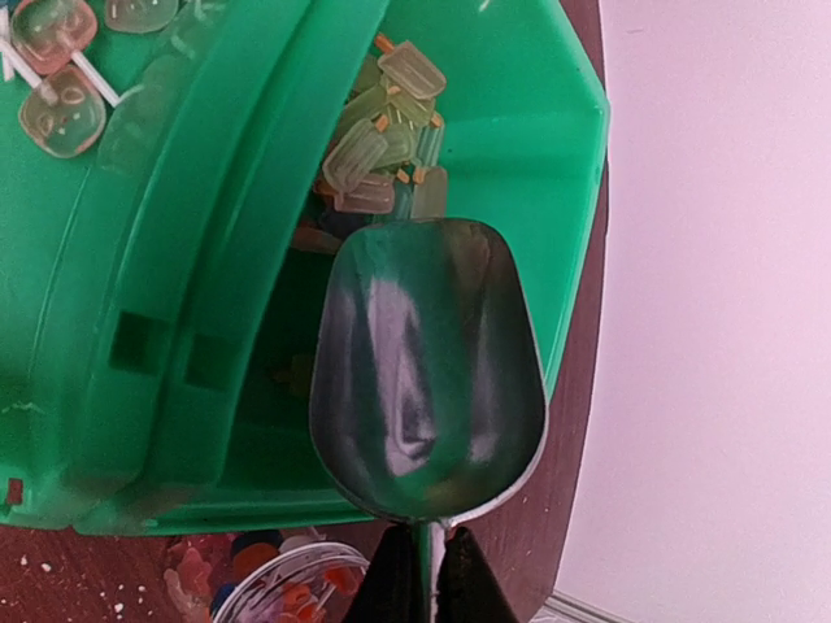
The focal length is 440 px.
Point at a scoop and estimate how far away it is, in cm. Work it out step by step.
Location: (429, 421)
Endpoints: (311, 432), (544, 407)
Size in pixels = √((544 − 311)² + (432 − 407)²) = 234 px
Real size ≈ 5.4 cm
Distance = focal length × real size ÷ size in pixels = 440 × 5.4 ÷ 234 = 10.2 cm
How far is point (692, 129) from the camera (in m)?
0.41
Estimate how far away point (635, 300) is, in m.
0.50
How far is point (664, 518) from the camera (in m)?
0.51
